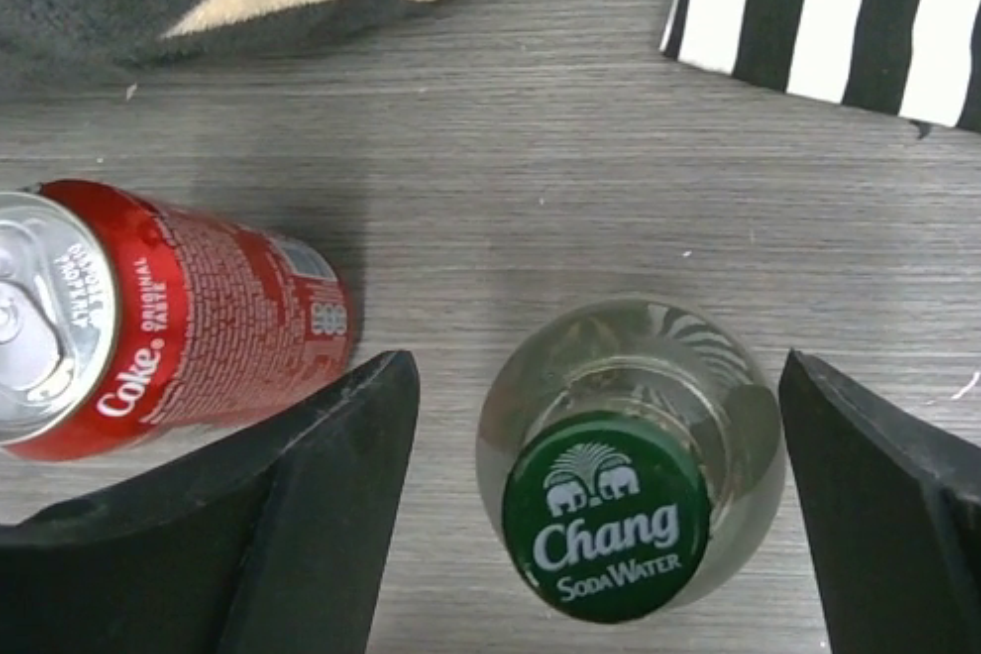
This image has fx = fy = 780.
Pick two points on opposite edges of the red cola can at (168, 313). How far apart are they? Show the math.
True size ≈ 5.3 cm
Opposite edges: (168, 205), (168, 429)
Apparent size = 429 - 205 = 224 px
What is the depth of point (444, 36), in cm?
27.9
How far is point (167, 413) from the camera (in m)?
0.180
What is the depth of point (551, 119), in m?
0.273
